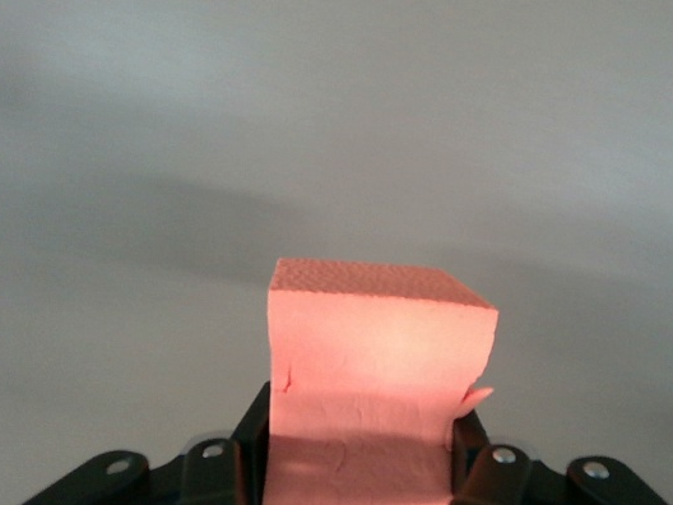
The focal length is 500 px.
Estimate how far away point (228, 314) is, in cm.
38.7
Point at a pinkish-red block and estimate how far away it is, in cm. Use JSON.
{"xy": [383, 346], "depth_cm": 13.1}
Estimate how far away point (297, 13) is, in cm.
34.5
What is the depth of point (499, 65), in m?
0.349
